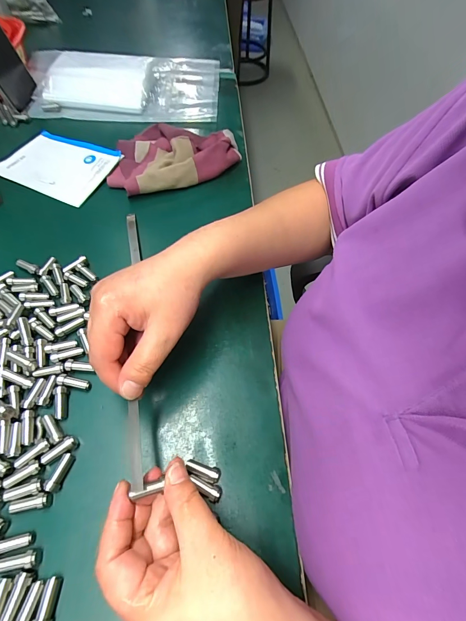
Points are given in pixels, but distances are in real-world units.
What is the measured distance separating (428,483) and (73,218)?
44.8 centimetres

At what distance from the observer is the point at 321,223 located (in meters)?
0.320

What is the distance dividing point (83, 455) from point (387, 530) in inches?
8.72

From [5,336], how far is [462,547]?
0.359 m

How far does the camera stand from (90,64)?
0.511 metres

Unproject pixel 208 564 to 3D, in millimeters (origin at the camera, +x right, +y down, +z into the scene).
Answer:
(-14, 138, 177)

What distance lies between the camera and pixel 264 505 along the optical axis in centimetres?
24.4

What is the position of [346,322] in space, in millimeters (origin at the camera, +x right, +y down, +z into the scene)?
(79, 8, 225)

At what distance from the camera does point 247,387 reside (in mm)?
291

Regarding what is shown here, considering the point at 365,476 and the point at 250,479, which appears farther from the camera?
the point at 250,479

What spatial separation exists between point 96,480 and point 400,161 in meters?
0.331

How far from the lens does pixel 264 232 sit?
286 mm

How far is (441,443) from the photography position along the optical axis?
0.532 feet

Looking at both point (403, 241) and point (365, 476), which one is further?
point (403, 241)

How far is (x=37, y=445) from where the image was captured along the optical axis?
25.3 centimetres

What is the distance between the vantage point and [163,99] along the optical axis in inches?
20.23

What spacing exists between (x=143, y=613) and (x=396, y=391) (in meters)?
0.181

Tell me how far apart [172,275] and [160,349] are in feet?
0.172

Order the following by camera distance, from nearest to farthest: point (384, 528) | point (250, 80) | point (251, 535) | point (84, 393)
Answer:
point (384, 528) < point (251, 535) < point (84, 393) < point (250, 80)

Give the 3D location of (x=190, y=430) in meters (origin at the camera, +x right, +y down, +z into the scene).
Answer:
(-0.035, 0.101, 0.270)

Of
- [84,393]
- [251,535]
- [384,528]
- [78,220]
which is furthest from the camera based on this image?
[78,220]

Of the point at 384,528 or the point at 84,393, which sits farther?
the point at 84,393

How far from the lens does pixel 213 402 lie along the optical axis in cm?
28.3
